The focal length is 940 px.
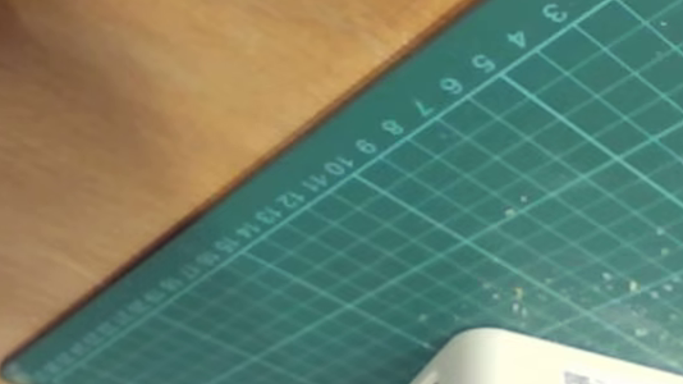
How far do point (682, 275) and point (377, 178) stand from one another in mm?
128

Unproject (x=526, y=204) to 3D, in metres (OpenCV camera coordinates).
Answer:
(0.067, 0.004, 0.347)

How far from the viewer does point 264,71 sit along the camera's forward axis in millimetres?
312

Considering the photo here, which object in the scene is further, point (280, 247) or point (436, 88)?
point (280, 247)

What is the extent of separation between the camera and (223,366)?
471 mm

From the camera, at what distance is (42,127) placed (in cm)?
34.6

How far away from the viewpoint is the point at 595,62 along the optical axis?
0.953ft

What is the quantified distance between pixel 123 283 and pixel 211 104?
12.5 centimetres

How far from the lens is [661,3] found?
27.1 cm

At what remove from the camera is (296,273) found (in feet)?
1.311

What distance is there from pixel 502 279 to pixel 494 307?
0.022 metres

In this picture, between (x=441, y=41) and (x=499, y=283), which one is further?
(x=499, y=283)

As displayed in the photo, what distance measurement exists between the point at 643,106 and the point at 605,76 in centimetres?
1.9

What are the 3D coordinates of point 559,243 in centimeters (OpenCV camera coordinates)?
(8.3, 2.0, 36.4)

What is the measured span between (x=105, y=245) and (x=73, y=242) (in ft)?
0.044

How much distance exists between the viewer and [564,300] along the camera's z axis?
0.394 meters

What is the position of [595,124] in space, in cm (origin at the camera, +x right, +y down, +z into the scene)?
(8.3, -2.2, 31.2)

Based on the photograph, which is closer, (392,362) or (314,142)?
(314,142)

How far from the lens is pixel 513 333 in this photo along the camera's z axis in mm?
419

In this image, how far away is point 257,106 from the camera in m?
0.326

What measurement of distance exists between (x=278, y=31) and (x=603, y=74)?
101 mm
